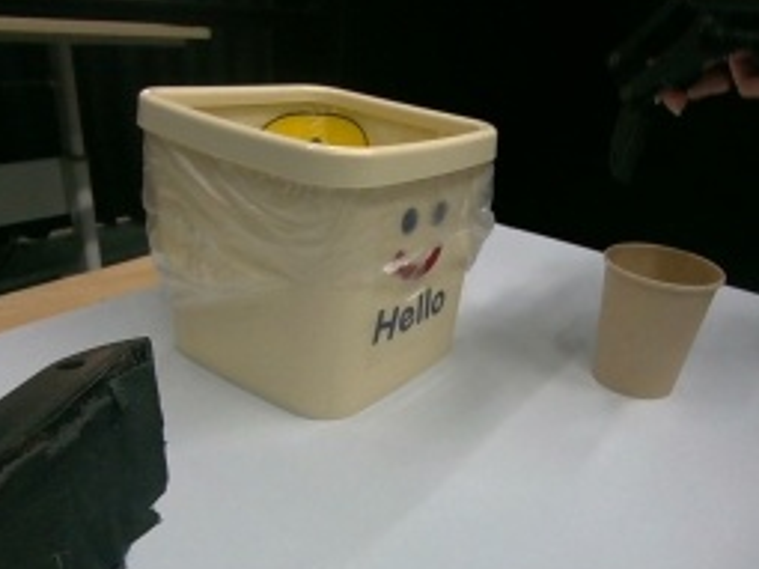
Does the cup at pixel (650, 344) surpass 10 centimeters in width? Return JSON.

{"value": false}

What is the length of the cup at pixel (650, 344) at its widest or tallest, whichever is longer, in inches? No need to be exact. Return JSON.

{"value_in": 4}

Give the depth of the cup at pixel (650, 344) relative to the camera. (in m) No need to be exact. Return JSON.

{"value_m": 0.38}

